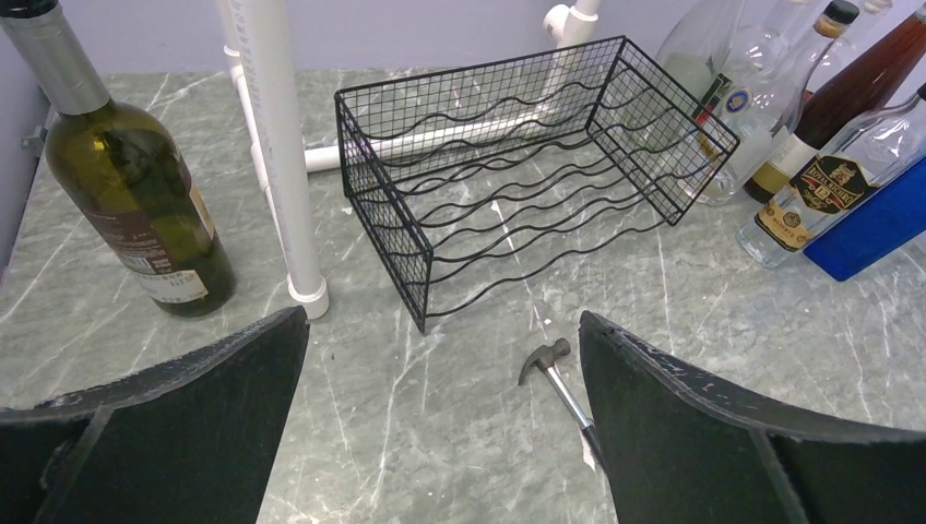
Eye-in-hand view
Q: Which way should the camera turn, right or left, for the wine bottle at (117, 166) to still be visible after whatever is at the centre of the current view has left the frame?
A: Left.
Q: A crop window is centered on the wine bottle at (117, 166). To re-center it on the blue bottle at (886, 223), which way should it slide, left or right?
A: Right.
